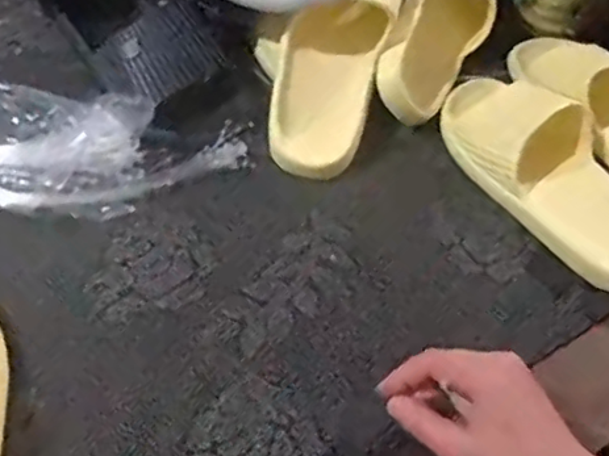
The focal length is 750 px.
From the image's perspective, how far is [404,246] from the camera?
62.3 centimetres

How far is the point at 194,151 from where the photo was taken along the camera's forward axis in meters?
0.665

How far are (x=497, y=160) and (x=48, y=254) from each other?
376 millimetres

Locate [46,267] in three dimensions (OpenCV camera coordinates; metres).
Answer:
(-0.198, 0.029, 0.604)

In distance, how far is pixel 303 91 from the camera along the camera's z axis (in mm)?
666

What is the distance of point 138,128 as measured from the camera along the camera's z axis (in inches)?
26.22

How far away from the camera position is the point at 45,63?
729 millimetres

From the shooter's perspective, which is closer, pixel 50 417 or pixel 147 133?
pixel 50 417

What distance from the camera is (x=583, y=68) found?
2.162ft

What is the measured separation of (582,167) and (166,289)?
0.353 metres

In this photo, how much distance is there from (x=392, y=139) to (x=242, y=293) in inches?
7.71

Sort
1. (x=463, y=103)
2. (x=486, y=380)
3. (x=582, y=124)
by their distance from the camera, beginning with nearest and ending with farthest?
(x=486, y=380) < (x=582, y=124) < (x=463, y=103)

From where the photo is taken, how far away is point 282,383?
54.7cm

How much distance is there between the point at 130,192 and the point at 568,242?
0.363m

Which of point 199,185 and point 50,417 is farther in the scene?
point 199,185

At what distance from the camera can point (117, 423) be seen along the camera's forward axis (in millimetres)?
526

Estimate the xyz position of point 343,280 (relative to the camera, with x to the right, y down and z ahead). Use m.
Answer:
(0.032, 0.041, 0.600)

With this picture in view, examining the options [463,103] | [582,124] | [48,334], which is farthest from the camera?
[463,103]

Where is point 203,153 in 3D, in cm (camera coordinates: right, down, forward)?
(-8.8, -6.6, 66.4)

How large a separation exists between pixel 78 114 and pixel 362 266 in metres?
0.289

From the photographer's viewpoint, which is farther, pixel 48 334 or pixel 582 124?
pixel 582 124

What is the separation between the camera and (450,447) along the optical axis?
477mm

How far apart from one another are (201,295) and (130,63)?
236mm
